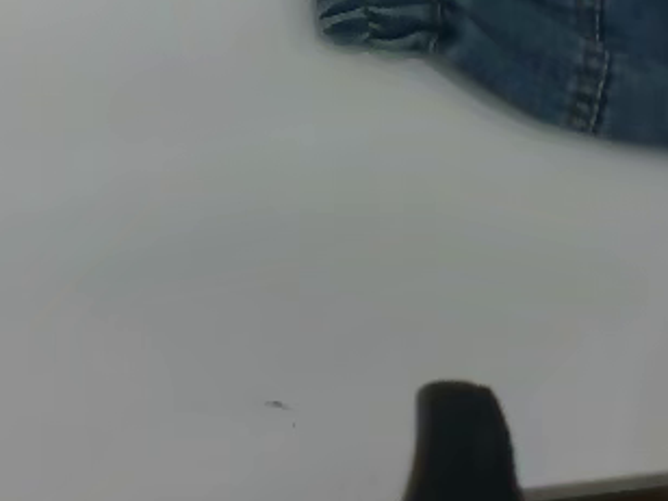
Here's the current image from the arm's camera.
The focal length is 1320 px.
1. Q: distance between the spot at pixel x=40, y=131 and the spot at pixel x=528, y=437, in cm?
16.6 centimeters or so.
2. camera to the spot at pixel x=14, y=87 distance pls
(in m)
Roughly 0.398 meters from the viewpoint.
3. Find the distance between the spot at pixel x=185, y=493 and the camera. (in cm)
Estimated at 34.6 centimeters.
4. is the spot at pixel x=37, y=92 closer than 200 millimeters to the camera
no
